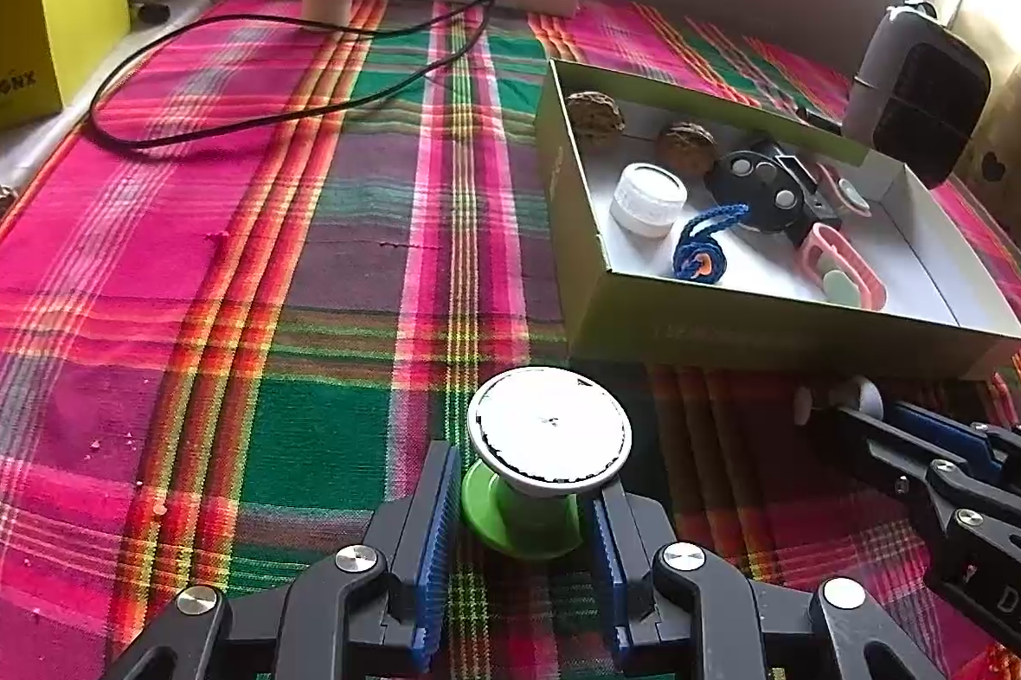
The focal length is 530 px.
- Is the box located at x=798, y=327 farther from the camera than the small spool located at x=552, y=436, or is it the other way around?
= box
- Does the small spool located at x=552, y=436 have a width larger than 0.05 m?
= no
